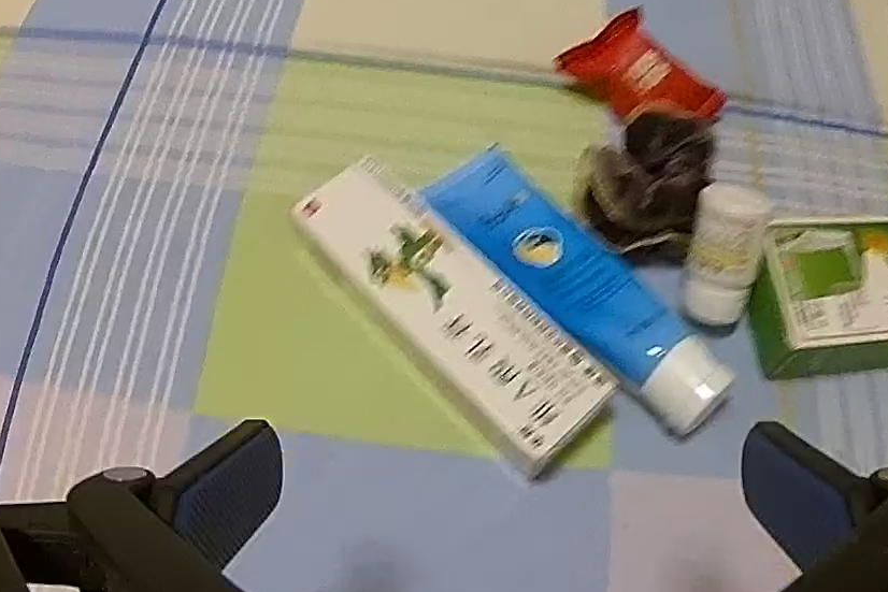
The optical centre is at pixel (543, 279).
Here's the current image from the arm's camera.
Q: Where is the blue tube located with respect to the camera? Answer as x, y, z in mm, with axes x right, y up, z backward.
A: (22, -15, -296)
Q: camera frame is x right, y up, z backward. where is the small white bottle, in mm?
A: (75, -5, -282)
Q: position of the red sachet wrt camera, x right, y up, z backward, units mm?
A: (54, 74, -341)
